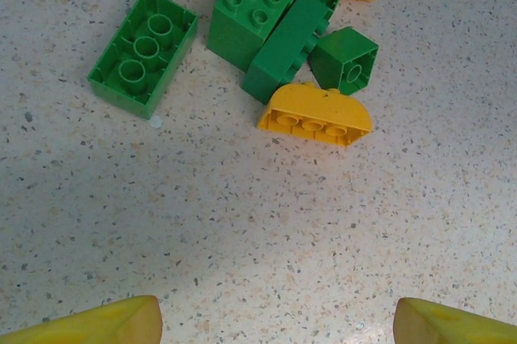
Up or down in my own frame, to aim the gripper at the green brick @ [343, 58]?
Shift up.
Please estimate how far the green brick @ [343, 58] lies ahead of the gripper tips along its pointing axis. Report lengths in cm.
14.9 centimeters.
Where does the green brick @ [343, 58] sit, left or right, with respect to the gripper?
The green brick @ [343, 58]? right.
